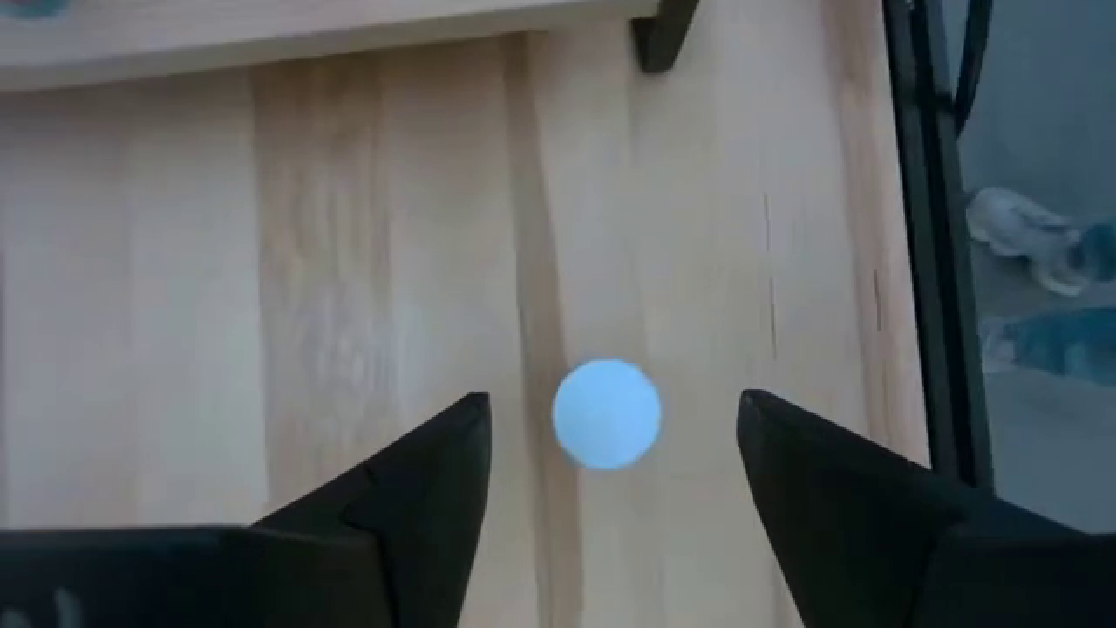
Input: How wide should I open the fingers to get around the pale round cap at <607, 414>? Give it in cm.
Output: 2.6cm
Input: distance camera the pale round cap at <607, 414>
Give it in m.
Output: 0.135m
